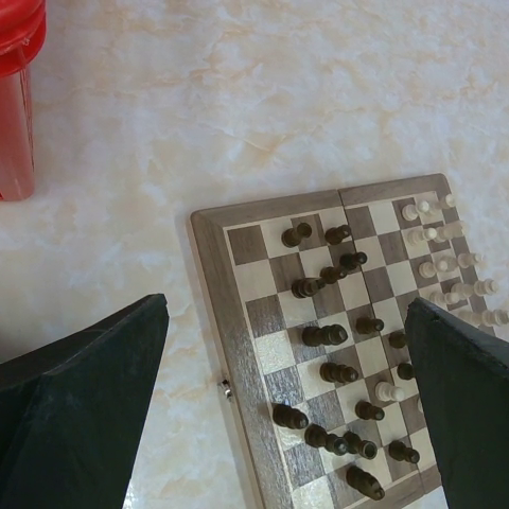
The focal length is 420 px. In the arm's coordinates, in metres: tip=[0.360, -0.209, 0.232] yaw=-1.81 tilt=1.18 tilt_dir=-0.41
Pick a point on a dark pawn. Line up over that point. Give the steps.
Dark pawn: pixel (316, 437)
Spot straight below the gripper: (183, 344)
Gap right in the picture ≈ 0.103 m
Gap up in the picture ≈ -0.072 m
Picture right, in the arm's axes = (cos(yaw), sin(yaw)) = (cos(-1.81), sin(-1.81)) = (-0.237, -0.972)
Picture up, in the arm's axes = (-sin(yaw), cos(yaw)) = (0.972, -0.237)
Move = gap right × picture right + gap up × picture up = 0.103 × (-0.237, -0.972) + (-0.072) × (0.972, -0.237) = (-0.094, -0.083) m
Target = tip + move = (0.360, -0.209) + (-0.094, -0.083) = (0.266, -0.292) m
Distance to move = √((-0.094)² + (-0.083)²) = 0.125 m
Lined up before the move (within 0.02 m)? 0.125 ≥ 0.02, so no
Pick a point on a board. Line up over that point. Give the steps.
Board: pixel (250, 270)
Spot straight below the gripper: (183, 344)
Gap right in the picture ≈ 0.048 m
Gap up in the picture ≈ 0.060 m
Picture right, in the arm's axes = (cos(yaw), sin(yaw)) = (cos(-1.81), sin(-1.81)) = (-0.237, -0.972)
Picture up, in the arm's axes = (-sin(yaw), cos(yaw)) = (0.972, -0.237)
Move = gap right × picture right + gap up × picture up = 0.048 × (-0.237, -0.972) + 0.060 × (0.972, -0.237) = (0.047, -0.061) m
Target = tip + move = (0.360, -0.209) + (0.047, -0.061) = (0.407, -0.270) m
Distance to move = √(0.047² + (-0.061)²) = 0.077 m
Lined up before the move (within 0.02 m)? 0.077 ≥ 0.02, so no
